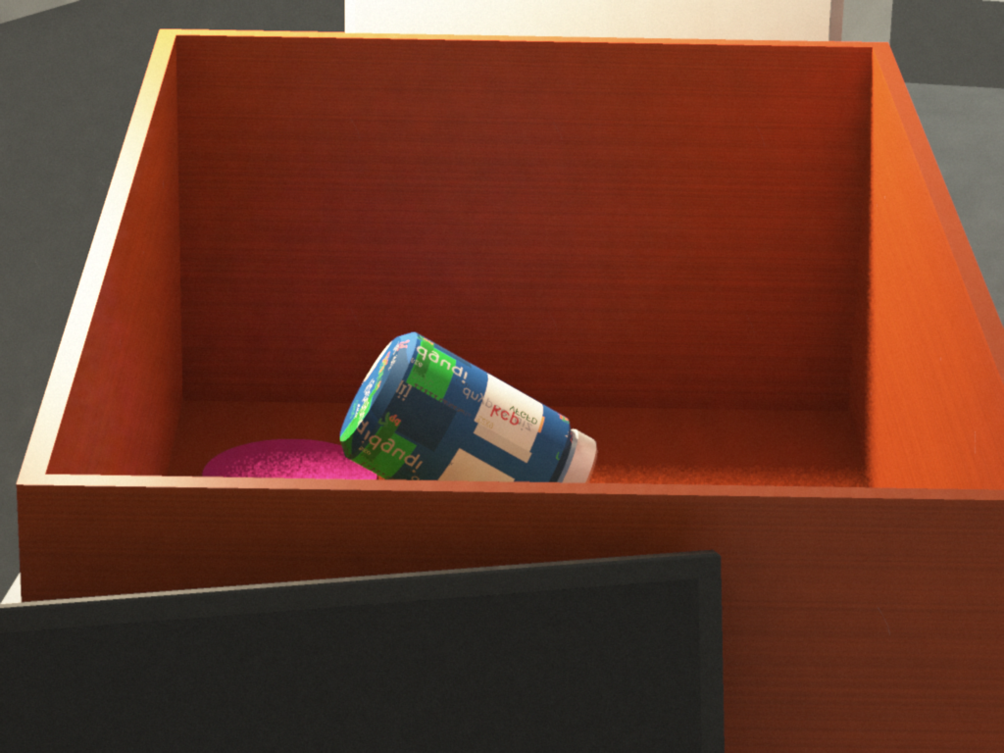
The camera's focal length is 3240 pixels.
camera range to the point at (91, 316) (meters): 1.38
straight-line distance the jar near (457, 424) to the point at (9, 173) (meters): 3.53
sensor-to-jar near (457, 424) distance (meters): 1.62
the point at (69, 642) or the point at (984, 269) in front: point at (69, 642)
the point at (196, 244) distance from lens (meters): 1.81
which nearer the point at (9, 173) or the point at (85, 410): point at (85, 410)
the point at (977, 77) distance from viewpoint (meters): 5.63
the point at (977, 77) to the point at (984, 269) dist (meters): 3.61
